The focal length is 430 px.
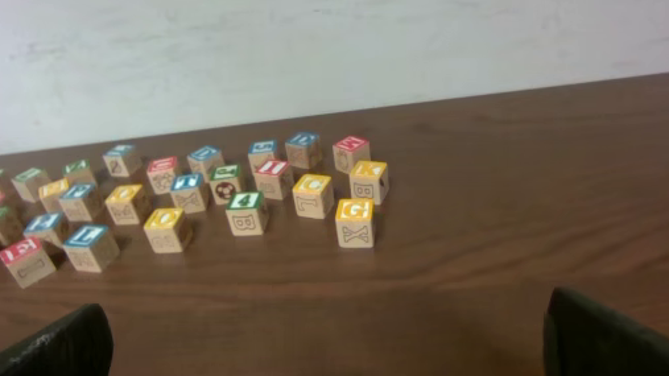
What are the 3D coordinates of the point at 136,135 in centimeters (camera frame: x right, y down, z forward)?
(-29.9, -8.0, 63.2)

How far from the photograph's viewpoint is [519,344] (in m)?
0.273

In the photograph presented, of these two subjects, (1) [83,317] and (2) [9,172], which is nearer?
(1) [83,317]

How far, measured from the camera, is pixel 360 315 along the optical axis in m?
0.306

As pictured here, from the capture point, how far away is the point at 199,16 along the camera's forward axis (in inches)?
21.26

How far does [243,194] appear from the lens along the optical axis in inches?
15.85

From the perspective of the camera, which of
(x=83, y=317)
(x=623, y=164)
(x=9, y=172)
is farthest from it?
(x=9, y=172)

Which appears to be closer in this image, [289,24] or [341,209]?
[341,209]

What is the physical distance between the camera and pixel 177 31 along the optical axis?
1.804 ft

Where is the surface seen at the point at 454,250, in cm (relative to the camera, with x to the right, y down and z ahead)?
(9.7, 5.0, 35.1)

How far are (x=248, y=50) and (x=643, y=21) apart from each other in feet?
1.664

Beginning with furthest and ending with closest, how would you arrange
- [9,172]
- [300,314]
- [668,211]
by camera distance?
[9,172], [668,211], [300,314]

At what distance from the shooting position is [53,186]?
465mm

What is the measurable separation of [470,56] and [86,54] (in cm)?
51.9

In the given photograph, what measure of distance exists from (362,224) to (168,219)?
17.6 cm

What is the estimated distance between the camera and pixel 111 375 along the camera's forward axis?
0.942ft

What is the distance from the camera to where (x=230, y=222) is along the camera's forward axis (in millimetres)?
393

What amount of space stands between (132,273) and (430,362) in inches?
10.31

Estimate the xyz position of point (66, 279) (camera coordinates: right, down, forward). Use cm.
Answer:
(-24.2, 8.2, 37.6)

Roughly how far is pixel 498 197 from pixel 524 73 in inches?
10.54

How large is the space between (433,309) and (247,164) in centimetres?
30.0

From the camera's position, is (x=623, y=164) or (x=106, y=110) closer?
(x=623, y=164)

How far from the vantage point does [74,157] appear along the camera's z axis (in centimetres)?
60.1
